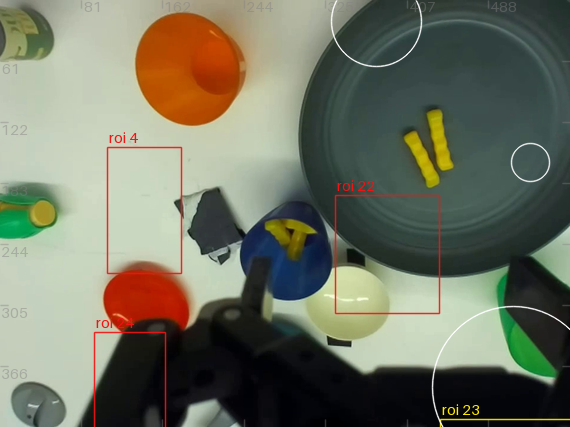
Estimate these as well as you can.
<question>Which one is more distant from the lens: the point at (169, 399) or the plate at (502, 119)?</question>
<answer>the plate at (502, 119)</answer>
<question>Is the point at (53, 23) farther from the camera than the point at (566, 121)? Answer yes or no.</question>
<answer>yes</answer>
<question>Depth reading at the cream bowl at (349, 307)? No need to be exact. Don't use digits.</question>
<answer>forty-three centimetres</answer>
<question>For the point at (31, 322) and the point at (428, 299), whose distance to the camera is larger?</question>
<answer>the point at (31, 322)</answer>
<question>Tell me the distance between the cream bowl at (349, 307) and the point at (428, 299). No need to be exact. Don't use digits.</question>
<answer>eight centimetres</answer>
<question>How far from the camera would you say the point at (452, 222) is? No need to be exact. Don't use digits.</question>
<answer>forty centimetres</answer>
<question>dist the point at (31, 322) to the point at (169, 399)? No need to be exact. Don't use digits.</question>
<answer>fifty-one centimetres</answer>
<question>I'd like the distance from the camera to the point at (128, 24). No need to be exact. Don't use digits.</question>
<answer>thirty-nine centimetres</answer>
